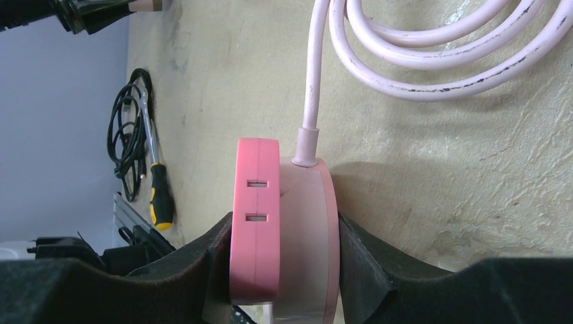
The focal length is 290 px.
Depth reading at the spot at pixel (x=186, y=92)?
Approx. 384 millimeters.
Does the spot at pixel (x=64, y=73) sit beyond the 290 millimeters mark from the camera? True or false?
True.
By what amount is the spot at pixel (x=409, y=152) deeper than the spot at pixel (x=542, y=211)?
Approx. 42 millimeters.
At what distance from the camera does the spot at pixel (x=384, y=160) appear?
Approx. 170 millimeters.
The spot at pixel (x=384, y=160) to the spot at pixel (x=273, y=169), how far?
Approx. 83 millimeters.
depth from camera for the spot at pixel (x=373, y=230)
Approx. 175 millimeters.
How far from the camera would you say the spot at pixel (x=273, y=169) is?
Approx. 114 millimeters.
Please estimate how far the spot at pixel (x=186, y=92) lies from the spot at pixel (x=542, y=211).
Approx. 377 millimeters.
